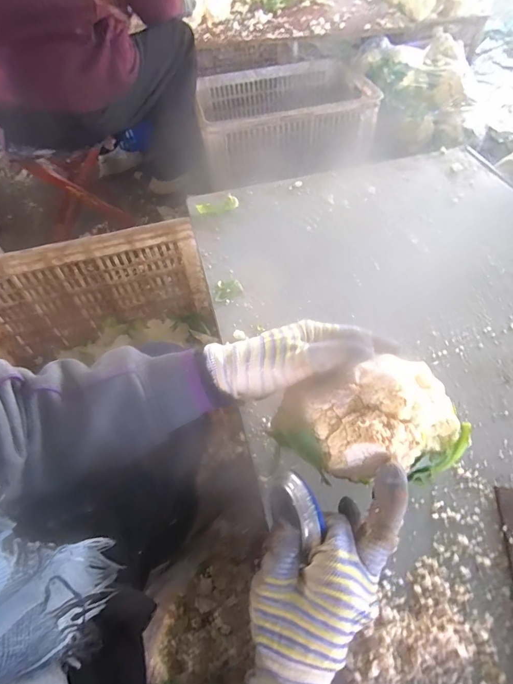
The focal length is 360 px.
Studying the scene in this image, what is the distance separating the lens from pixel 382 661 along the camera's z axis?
0.288 m

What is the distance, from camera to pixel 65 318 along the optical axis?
797mm

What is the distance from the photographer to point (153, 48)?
93.3 centimetres

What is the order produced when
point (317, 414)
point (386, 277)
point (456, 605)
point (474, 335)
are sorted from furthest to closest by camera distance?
point (386, 277) → point (474, 335) → point (456, 605) → point (317, 414)

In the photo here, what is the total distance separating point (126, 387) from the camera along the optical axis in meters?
0.291

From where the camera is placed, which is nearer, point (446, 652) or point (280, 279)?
point (446, 652)

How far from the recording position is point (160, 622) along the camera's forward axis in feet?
1.796

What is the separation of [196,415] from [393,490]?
17.6 cm

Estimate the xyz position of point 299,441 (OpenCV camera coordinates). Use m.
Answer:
(0.035, 0.080, 0.291)

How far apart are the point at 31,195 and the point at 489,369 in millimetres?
1447

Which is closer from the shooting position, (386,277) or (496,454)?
(496,454)

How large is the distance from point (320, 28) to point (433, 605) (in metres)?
1.482

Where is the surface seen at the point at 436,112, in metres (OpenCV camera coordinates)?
(0.566, -0.721, 1.129)

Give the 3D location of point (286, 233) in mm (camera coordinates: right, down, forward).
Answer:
(51, -184, 612)

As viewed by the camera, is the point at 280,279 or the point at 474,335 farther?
the point at 280,279

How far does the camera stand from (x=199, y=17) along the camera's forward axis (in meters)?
1.180

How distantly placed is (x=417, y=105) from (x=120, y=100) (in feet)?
2.910

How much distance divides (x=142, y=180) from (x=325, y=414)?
1.361m

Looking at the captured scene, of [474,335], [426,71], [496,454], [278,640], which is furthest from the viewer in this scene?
[426,71]

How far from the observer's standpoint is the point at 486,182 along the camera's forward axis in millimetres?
688

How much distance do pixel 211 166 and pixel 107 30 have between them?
0.423 metres

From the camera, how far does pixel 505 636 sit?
0.968 feet

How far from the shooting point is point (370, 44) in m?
1.193
